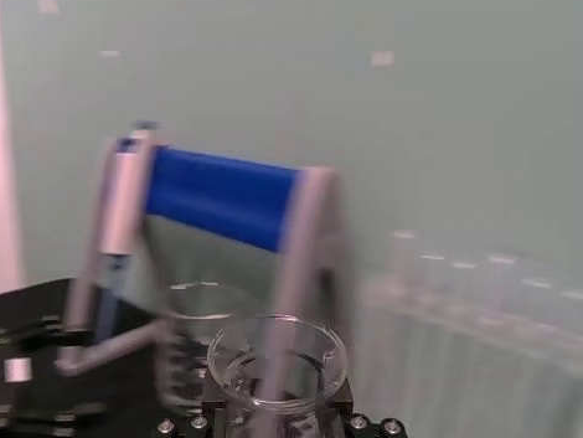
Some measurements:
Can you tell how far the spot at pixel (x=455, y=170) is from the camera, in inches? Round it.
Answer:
16 in
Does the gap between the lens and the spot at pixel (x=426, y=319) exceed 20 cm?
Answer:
Yes
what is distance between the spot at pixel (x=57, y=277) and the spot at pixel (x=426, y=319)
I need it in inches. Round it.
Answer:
29 in
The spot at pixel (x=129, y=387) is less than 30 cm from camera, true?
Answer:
No
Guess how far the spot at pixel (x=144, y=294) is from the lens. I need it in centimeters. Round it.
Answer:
72 cm
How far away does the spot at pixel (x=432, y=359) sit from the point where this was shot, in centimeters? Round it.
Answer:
44 cm
